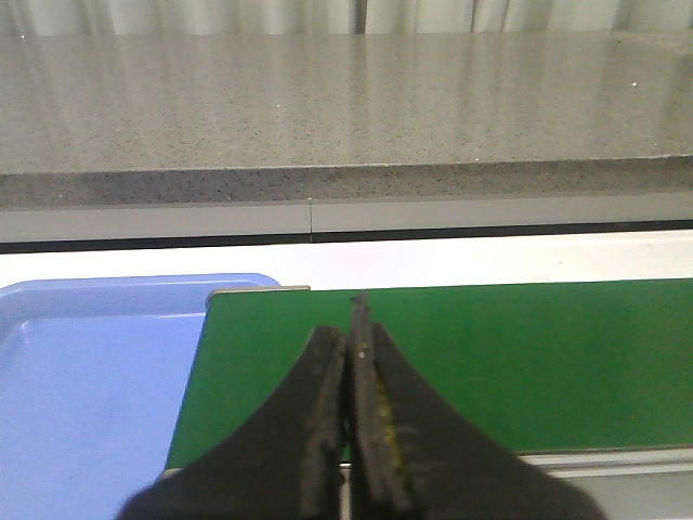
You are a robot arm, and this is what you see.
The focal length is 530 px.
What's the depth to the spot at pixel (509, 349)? The spot at pixel (509, 349) sits about 35.7 cm away.
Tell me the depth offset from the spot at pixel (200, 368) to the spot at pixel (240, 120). By about 31.1 cm.
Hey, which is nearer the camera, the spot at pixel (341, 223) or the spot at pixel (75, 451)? The spot at pixel (75, 451) is closer.
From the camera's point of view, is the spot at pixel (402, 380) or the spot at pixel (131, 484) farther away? The spot at pixel (131, 484).
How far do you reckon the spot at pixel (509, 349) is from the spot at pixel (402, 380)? Around 29.1 cm.
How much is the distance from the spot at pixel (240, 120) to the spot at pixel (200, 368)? About 38.7 cm.
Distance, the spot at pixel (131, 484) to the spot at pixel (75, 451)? roughly 5.3 cm
